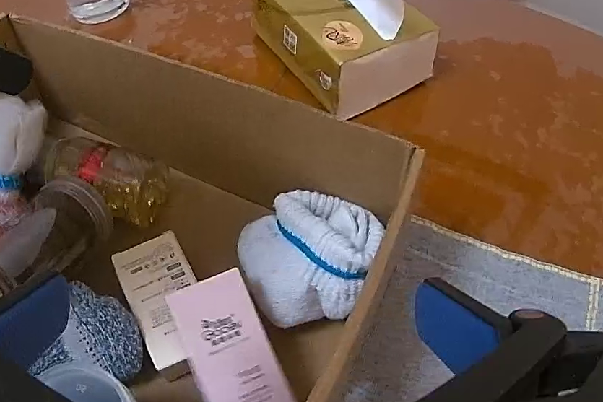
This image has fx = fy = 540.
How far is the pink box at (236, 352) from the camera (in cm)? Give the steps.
Actual size ≈ 3.9 cm
Edge pixels: (192, 371), (268, 340)
Size in pixels = √((268 − 192)² + (371 − 340)²) = 82 px
Depth = focal length × actual size / size in pixels = 540 × 3.9 / 82 = 25.7 cm
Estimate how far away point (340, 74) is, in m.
0.36
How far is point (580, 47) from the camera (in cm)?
44.1
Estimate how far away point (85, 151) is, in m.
0.34
